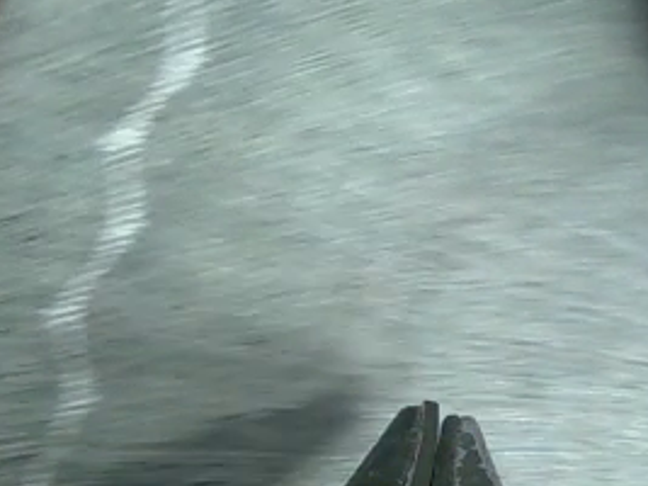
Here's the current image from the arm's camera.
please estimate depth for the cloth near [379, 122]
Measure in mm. Approx. 150 mm
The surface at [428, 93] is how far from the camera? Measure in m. Approx. 0.156 m
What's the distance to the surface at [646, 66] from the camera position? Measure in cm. Approx. 20.1 cm
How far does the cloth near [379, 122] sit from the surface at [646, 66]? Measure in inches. Approx. 3.2 in
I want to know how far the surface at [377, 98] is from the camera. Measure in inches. Approx. 5.9 in
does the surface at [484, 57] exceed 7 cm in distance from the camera Yes
